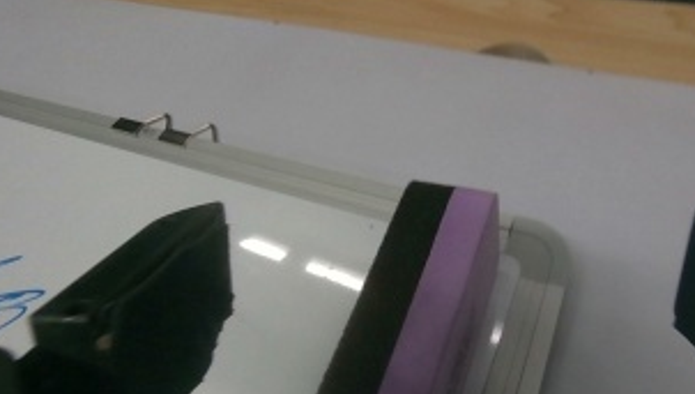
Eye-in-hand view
how far is it the point at (x=219, y=388) to the purple-and-black eraser at (x=422, y=328) -> 94 mm
Tell me how far into the scene the purple-and-black eraser at (x=422, y=328) sits, measured from the camera. -> 128 mm
How far is the point at (x=148, y=104) away from the point at (x=449, y=8)? -> 205 mm
hey which is further back, the point at (x=507, y=323) or the point at (x=148, y=104) -> The point at (x=148, y=104)
Is the point at (x=640, y=372) out past 110 mm from the camera? -> Yes
Does the point at (x=219, y=388) or the point at (x=622, y=24) sit farther from the camera? -> The point at (x=622, y=24)
what is distance of the point at (x=449, y=8) to the camera -> 341 mm
